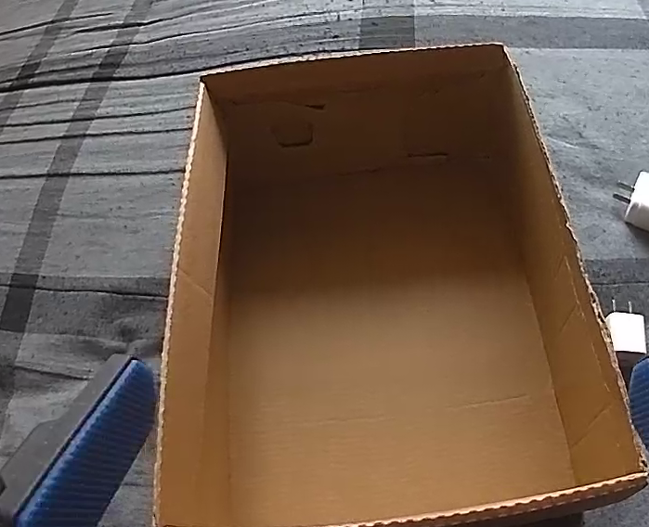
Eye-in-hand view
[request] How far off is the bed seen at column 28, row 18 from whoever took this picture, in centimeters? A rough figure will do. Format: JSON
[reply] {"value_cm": 65}
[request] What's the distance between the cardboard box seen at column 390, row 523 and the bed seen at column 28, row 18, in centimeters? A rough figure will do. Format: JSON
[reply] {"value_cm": 74}
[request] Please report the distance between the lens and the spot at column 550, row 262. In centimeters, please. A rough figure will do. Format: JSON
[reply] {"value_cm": 33}
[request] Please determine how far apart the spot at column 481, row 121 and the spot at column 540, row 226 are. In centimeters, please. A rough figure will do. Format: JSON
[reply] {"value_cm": 12}
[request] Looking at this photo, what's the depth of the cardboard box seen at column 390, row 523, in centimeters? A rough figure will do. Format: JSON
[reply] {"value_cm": 22}
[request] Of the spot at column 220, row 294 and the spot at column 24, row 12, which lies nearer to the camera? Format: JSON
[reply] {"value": "spot at column 220, row 294"}
